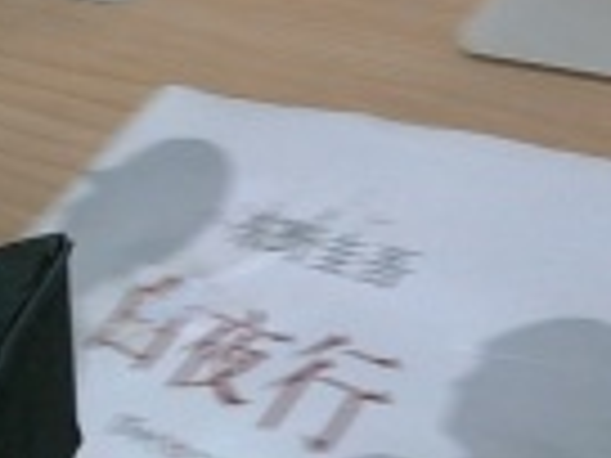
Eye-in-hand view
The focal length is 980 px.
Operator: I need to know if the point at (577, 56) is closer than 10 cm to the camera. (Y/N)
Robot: N
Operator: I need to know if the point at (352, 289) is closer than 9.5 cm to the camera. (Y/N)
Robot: N
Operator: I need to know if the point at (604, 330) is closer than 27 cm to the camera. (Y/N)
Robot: Y
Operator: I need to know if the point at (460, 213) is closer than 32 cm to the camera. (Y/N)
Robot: Y
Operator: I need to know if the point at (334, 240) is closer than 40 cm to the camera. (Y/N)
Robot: Y
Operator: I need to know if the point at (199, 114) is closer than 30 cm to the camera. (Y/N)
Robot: Y
